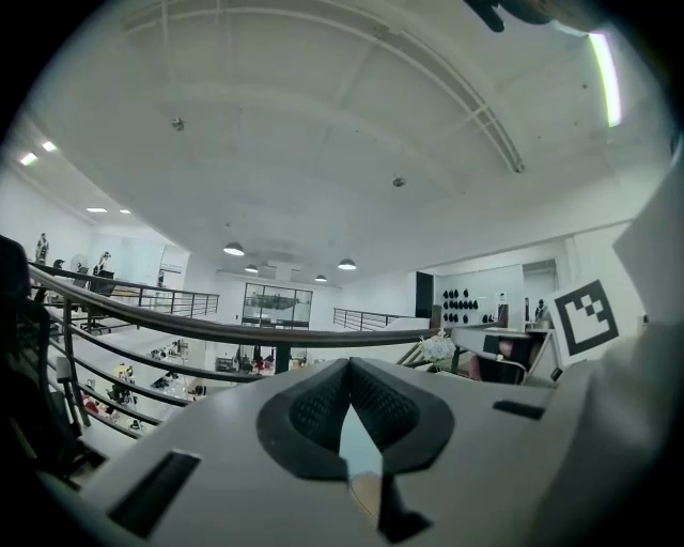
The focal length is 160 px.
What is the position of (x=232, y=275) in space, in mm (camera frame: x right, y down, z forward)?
(-5057, -8, 6479)

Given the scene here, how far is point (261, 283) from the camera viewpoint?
7.076 meters

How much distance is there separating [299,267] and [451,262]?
5560 millimetres

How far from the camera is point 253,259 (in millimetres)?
6551

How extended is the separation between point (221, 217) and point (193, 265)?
2079 mm

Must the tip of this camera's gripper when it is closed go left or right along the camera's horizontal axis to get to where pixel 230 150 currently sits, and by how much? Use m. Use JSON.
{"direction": "left", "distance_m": 1.966}

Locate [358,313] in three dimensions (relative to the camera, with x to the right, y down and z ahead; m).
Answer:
(0.565, 1.499, 6.183)

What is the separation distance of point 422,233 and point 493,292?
250.5 centimetres

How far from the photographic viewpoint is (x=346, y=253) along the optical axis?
5994 mm

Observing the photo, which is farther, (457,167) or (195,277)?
(195,277)

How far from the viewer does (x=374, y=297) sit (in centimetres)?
575.4

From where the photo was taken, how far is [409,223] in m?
3.814

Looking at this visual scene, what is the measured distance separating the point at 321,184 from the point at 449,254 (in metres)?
2.914

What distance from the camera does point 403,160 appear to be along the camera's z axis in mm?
2284

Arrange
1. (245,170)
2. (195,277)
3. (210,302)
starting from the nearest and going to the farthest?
(245,170)
(195,277)
(210,302)

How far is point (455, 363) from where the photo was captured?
3.835 ft

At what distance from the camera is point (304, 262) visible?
6900mm

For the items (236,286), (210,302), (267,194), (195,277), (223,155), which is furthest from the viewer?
(236,286)

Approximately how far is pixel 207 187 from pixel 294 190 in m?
1.994

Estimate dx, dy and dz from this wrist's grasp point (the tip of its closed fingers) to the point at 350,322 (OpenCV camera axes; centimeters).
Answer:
(24.2, 192.9, 654.4)

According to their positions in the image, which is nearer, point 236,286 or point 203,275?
point 203,275

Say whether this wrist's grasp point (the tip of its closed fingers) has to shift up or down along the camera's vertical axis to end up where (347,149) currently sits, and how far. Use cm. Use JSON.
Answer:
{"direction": "up", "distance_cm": 207.4}

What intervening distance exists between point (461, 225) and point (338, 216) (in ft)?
9.110

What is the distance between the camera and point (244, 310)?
663.0 centimetres

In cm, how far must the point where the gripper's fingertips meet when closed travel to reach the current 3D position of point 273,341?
65.8

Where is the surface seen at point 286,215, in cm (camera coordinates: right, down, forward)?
(-147.8, -155.8, 391.2)

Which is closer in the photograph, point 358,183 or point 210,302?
point 358,183
